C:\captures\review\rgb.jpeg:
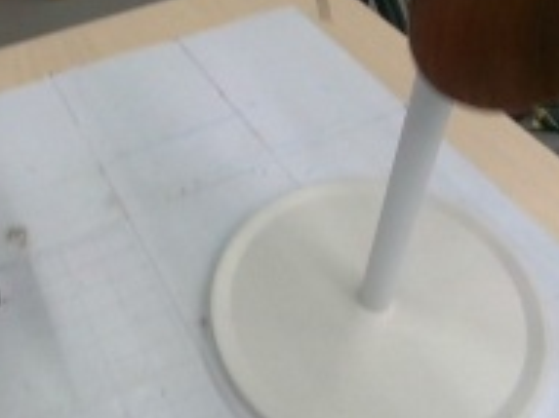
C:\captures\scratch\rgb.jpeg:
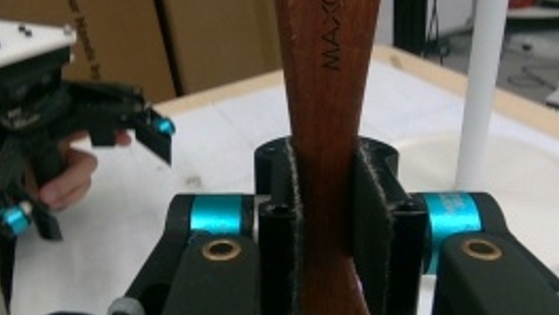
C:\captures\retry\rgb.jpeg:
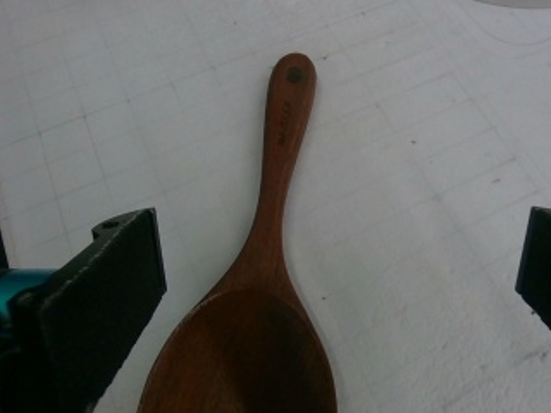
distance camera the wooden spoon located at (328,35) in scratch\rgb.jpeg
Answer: 74 millimetres.
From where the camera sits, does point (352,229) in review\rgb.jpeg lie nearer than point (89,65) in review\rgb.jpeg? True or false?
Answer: True.
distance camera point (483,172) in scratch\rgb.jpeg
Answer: 399 millimetres.
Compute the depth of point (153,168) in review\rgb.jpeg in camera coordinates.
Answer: 493 millimetres.
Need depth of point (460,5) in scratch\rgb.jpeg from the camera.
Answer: 2335 millimetres.
